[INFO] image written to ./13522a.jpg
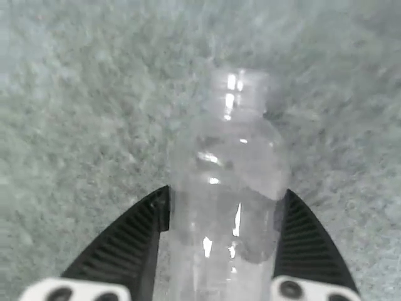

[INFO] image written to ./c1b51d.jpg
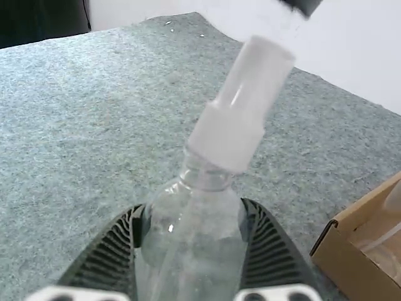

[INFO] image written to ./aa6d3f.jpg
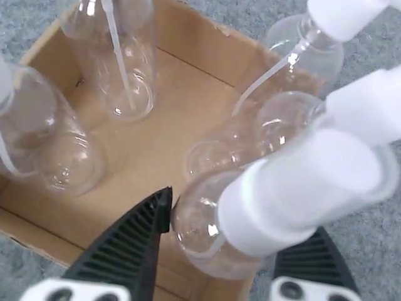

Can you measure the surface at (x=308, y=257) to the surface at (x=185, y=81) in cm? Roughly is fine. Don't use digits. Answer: twenty-one centimetres
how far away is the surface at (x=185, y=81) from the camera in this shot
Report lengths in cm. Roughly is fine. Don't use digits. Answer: twenty-seven centimetres
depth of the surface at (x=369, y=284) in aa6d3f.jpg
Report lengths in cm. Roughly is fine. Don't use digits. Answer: twenty-two centimetres
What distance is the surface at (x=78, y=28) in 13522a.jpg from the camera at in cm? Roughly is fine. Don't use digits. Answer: eleven centimetres
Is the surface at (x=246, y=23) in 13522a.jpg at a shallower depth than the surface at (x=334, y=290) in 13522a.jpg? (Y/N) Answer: N
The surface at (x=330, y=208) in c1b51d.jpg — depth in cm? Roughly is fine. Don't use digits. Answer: twenty-six centimetres
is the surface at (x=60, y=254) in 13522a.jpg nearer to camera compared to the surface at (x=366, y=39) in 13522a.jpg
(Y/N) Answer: N
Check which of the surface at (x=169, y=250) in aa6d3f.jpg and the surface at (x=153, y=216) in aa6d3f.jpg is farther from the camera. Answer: the surface at (x=169, y=250) in aa6d3f.jpg
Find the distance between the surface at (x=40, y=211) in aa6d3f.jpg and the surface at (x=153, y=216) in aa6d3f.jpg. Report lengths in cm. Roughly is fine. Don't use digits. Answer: fifteen centimetres
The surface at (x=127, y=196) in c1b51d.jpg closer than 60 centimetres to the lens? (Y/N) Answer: Y
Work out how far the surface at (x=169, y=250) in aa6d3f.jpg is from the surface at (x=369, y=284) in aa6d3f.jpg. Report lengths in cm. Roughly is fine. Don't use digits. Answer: sixteen centimetres
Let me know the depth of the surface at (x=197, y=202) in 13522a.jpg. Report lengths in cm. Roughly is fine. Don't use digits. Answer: thirteen centimetres
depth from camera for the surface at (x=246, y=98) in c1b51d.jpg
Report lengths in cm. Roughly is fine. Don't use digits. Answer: eleven centimetres
